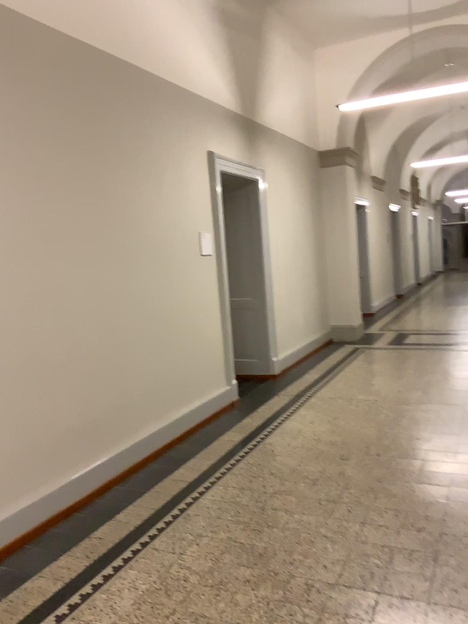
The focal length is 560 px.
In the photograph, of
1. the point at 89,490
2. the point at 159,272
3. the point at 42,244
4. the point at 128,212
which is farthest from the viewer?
the point at 159,272

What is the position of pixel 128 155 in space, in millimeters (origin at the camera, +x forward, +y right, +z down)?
(4214, -806, -1196)

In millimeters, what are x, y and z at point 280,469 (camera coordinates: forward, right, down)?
(3813, 315, 1072)

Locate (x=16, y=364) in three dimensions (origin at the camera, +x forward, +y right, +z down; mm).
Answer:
(3167, -1242, 300)

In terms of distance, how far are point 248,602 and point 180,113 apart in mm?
3989

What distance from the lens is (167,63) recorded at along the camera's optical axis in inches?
188

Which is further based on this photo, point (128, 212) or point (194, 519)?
point (128, 212)

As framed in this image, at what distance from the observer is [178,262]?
15.8 feet

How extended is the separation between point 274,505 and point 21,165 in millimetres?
2482

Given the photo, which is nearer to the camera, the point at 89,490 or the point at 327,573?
the point at 327,573

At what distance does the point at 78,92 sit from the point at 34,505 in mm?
2638

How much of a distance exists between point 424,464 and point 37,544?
245cm

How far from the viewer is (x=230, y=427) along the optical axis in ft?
15.8

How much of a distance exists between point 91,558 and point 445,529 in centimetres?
182

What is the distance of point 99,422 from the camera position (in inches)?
152

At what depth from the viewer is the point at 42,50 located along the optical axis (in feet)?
11.1

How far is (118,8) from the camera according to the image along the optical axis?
415cm

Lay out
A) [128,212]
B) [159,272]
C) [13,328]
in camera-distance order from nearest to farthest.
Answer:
[13,328] → [128,212] → [159,272]

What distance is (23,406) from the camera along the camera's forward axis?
10.5 ft

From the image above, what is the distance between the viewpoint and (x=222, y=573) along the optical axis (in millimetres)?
2655

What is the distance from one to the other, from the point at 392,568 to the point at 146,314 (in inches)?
101

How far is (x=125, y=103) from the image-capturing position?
420 cm

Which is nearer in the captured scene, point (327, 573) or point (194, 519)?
point (327, 573)
